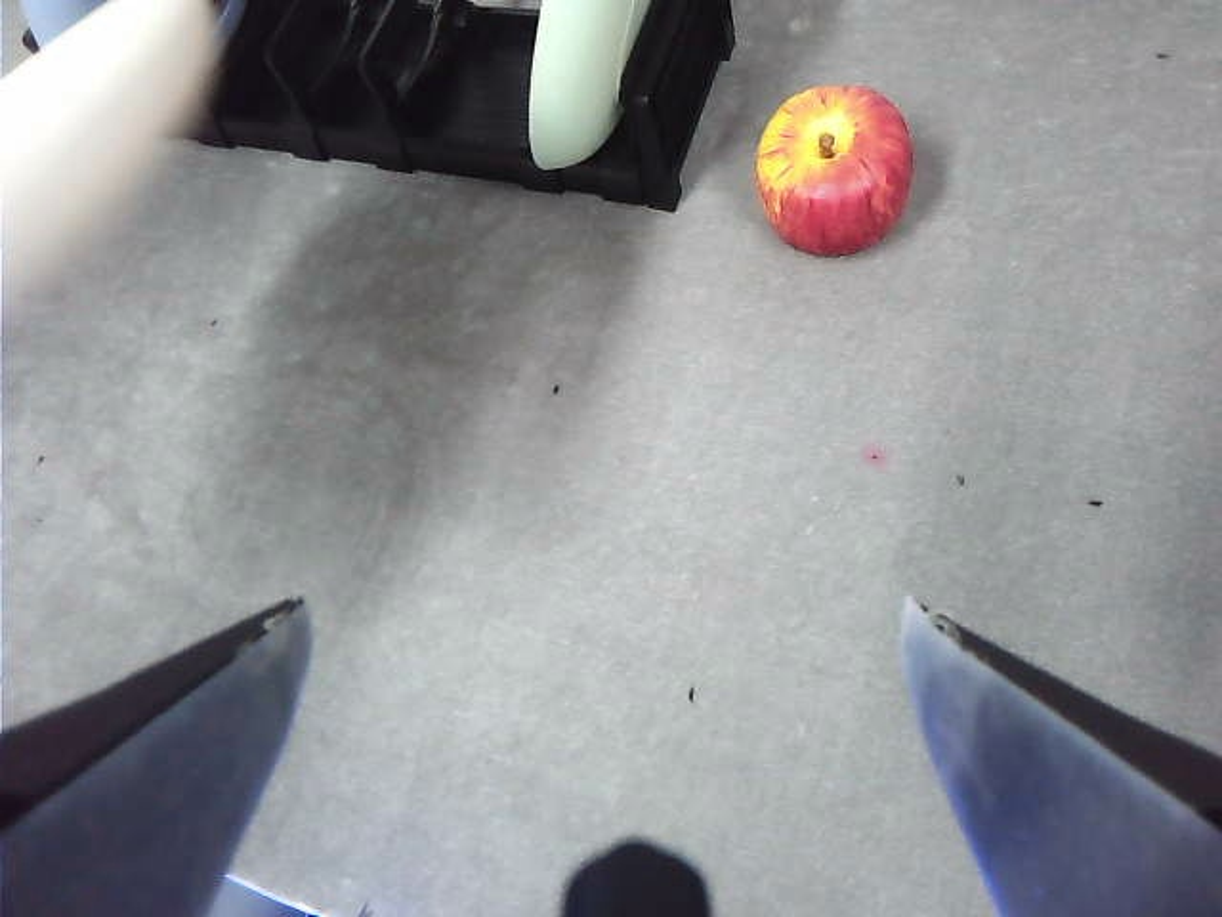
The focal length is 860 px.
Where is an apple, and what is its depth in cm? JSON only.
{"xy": [833, 157], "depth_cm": 37.9}
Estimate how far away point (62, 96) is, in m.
0.310
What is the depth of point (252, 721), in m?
0.109
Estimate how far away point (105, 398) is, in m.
0.494
